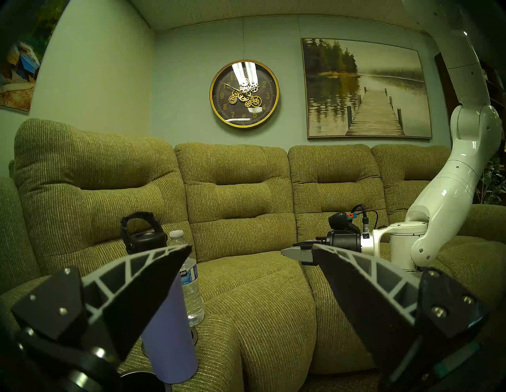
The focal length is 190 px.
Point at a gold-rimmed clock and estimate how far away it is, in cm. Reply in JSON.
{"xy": [245, 87], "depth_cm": 158.8}
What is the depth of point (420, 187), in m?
1.148
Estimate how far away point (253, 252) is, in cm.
102.4
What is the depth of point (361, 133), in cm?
155.7
